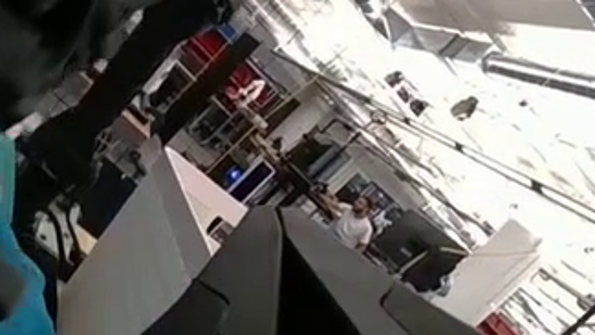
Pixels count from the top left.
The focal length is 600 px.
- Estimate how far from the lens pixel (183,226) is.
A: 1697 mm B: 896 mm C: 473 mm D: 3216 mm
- C
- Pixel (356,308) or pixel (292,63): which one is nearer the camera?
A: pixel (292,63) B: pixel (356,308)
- B
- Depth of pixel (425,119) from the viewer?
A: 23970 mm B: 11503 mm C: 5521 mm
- C
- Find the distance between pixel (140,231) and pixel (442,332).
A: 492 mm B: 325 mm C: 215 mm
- A
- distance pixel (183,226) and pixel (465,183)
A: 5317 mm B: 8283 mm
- A
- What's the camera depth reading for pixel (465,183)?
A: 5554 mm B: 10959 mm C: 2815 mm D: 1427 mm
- A
